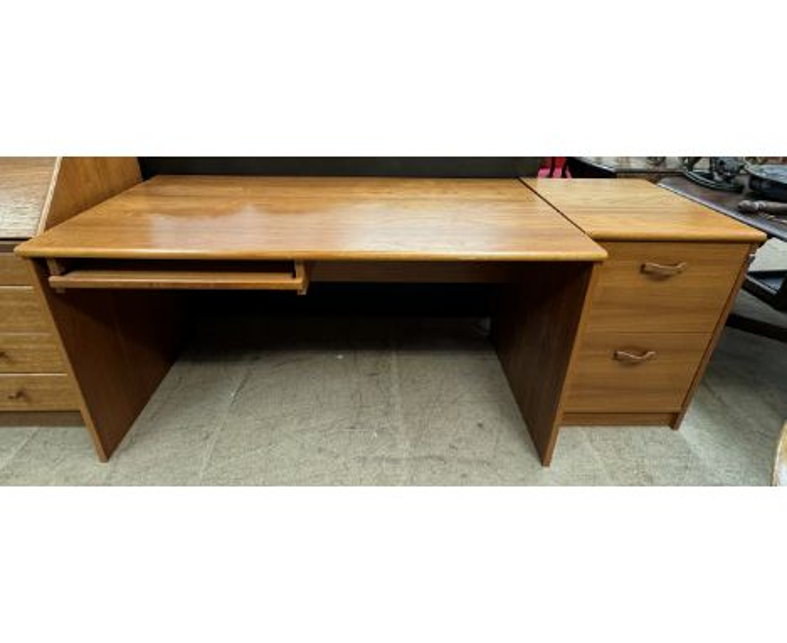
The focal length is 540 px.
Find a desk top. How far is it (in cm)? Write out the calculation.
Pixel: (320, 221)
Endpoints: (17, 251), (592, 241)
Size in the image = √((592 - 17)² + (251 - 241)²) = 575 px
Real size ≈ 157.2 cm
Distance from the camera = focal length · real size / size in the image = 540 · 157.2 / 575 = 147.6 cm
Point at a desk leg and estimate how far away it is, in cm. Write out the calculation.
Pixel: (542, 340)
Endpoints: (542, 462), (549, 263)
Size in the image = √((549 - 542)² + (462 - 263)²) = 199 px
Real size ≈ 60.9 cm
Distance from the camera = focal length · real size / size in the image = 540 · 60.9 / 199 = 165.3 cm
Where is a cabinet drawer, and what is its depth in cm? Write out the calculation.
Pixel: (665, 286)
Endpoints: (592, 302), (740, 268)
Size in the image = √((740 - 592)² + (302 - 268)²) = 152 px
Real size ≈ 42.2 cm
Distance from the camera = focal length · real size / size in the image = 540 · 42.2 / 152 = 149.9 cm
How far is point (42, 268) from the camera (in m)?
1.325
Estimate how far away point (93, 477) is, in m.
1.571
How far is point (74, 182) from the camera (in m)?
1.509
